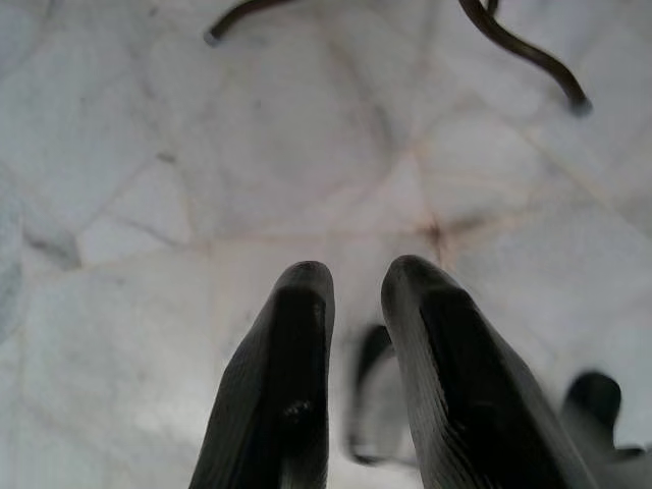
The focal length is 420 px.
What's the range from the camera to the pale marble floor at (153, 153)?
About 27.8 inches from the camera.
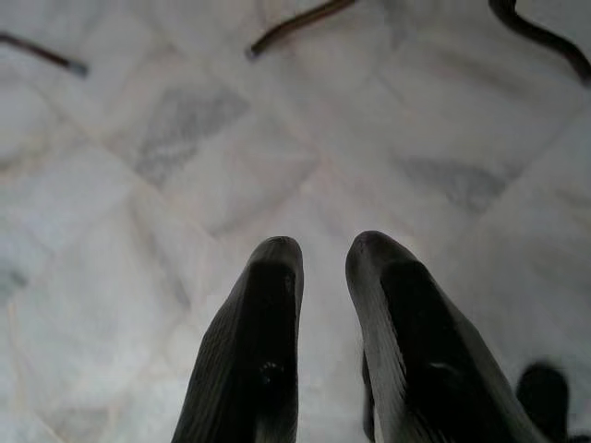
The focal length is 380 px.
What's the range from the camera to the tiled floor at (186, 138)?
About 30.4 inches from the camera.
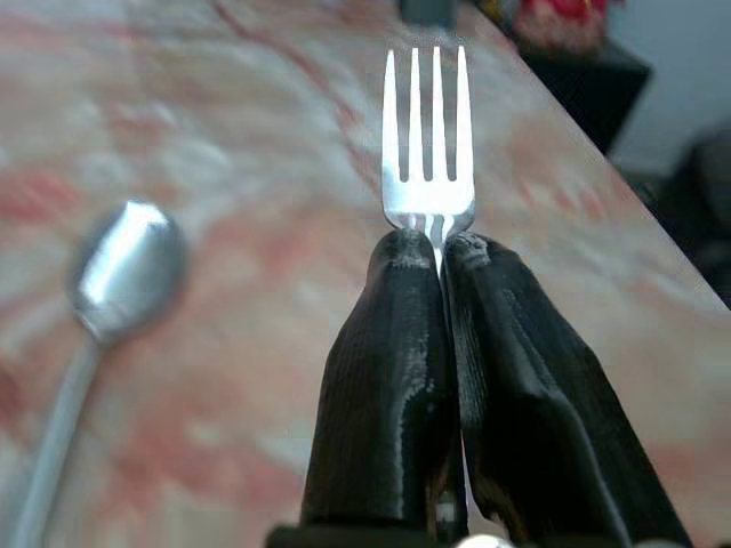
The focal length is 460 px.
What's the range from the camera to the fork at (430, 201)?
About 4.5 inches from the camera.
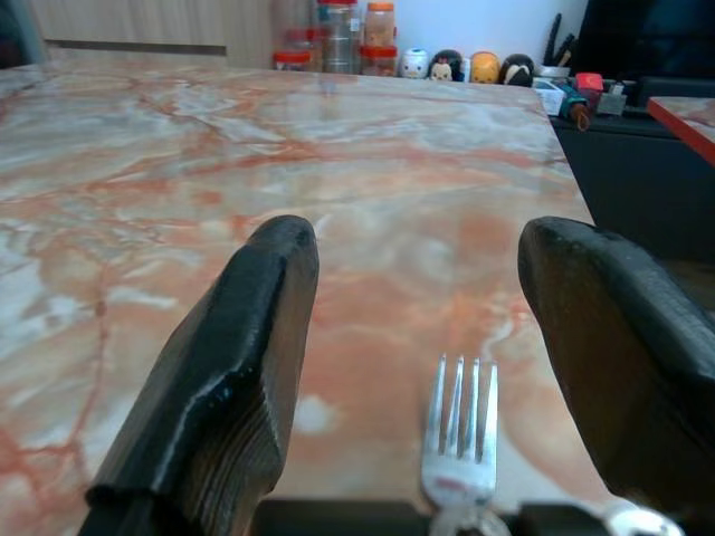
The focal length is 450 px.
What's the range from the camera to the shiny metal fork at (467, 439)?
About 5.9 inches from the camera.
